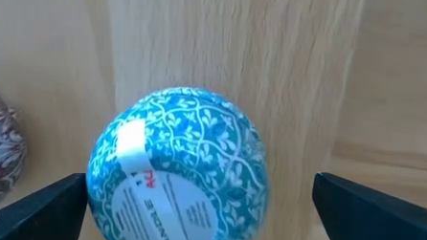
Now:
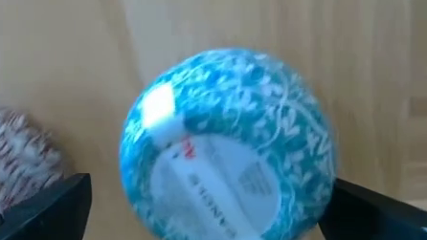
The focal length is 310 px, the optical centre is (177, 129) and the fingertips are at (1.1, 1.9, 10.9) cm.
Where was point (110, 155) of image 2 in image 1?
[69, 142]
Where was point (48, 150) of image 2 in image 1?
[11, 131]
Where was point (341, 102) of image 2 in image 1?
[280, 146]
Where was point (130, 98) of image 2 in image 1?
[99, 102]
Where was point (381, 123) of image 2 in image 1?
[307, 168]
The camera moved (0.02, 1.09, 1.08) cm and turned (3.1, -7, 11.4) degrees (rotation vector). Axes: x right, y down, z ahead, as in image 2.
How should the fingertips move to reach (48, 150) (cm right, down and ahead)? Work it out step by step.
Same point in image 1: (11, 131)
Lens distortion: small
Without the rotation = (11, 131) rotated by (-3.1, 7, -11.4) degrees = (61, 175)
Parallax in y = 175 - 150 = 25 px
Pixels from centre = 175 - 129 = 46 px
Depth = (focal length * move down - pixels from centre * move ahead) / parallax = (310 * 1.09 - 46 * 1.08) / 25 = (337.9 - 49.68) / 25 = 288.22 / 25 = 11.5 cm
Right of the camera = (x - centre x) * depth / focal length = (48 - 177) * 11.5 / 310 = -4.8 cm
Down from the camera = (y - centre y) * depth / focal length = (150 - 129) * 11.5 / 310 = 0.8 cm
Offset = (right, down, depth) - fingertips = (-4.8, 0.8, 11.5) - (1.1, 1.9, 10.9) = (-5.9, -1.1, 0.6) cm
Between the fingers? no
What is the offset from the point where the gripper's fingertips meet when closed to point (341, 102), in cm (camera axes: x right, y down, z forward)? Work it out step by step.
Same point in image 1: (280, 146)
Lens distortion: small
Without the rotation = (280, 146) rotated by (-3.1, 7, -11.4) degrees = (327, 138)
Parallax in y = 138 - 102 = 36 px
Pixels from centre = 138 - 129 = 9 px
Depth = (focal length * move down - pixels from centre * move ahead) / parallax = (310 * 1.09 - 9 * 1.08) / 36 = (337.9 - 9.72) / 36 = 328.18 / 36 = 9.1 cm
Right of the camera = (x - centre x) * depth / focal length = (341 - 177) * 9.1 / 310 = 4.8 cm
Down from the camera = (y - centre y) * depth / focal length = (102 - 129) * 9.1 / 310 = -0.8 cm
Offset = (right, down, depth) - fingertips = (4.8, -0.8, 9.1) - (1.1, 1.9, 10.9) = (3.7, -2.7, -1.8) cm
Between the fingers? no
